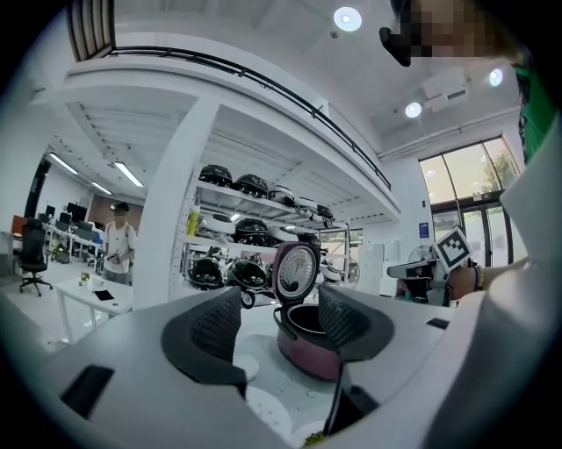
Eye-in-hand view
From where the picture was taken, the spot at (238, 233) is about 116.2cm away.
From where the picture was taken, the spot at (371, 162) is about 310.5cm away.
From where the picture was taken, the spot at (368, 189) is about 224.4cm away.
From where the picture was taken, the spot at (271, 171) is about 253.1cm away.
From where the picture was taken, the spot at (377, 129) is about 379.5cm away.
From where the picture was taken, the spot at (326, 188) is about 300.2cm away.
